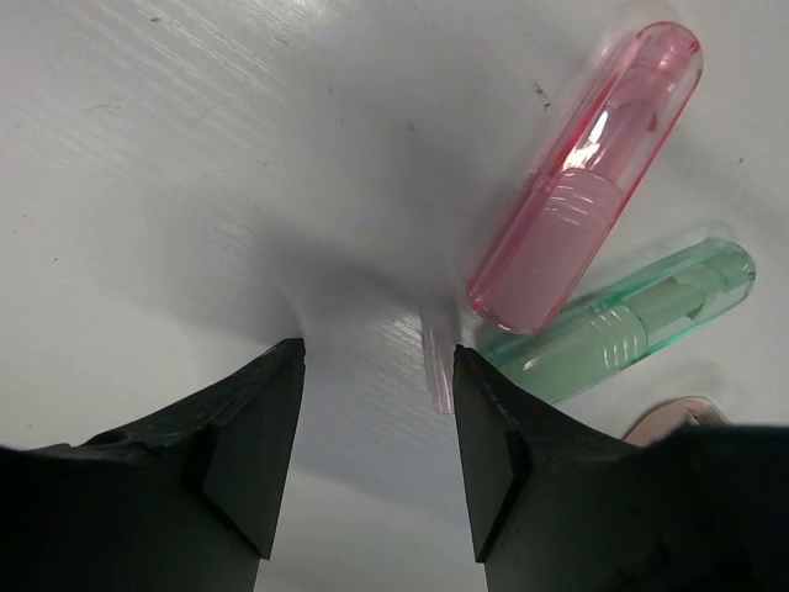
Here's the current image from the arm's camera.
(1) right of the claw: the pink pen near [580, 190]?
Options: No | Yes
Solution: Yes
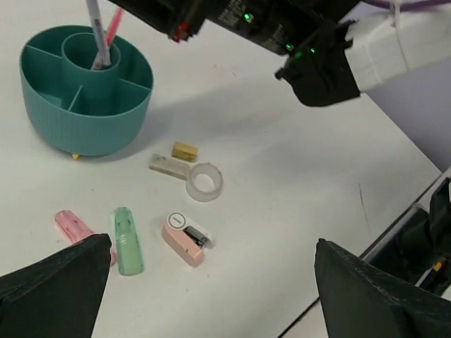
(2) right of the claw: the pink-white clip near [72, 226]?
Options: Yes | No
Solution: No
